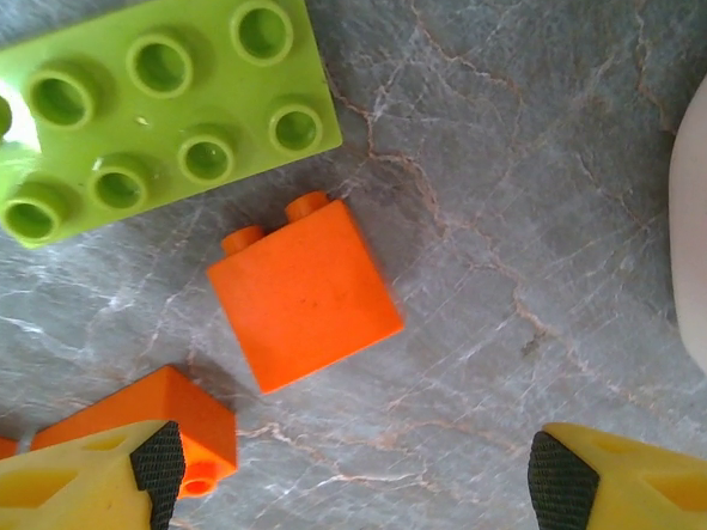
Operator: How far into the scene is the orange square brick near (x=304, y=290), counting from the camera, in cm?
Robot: 9.3 cm
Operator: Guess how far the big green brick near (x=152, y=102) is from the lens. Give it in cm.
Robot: 7.6 cm
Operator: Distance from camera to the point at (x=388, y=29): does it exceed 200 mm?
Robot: No
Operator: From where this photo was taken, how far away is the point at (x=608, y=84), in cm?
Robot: 10.3 cm
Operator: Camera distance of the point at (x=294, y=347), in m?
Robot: 0.093 m
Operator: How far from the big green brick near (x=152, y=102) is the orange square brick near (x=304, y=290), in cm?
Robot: 4.2 cm
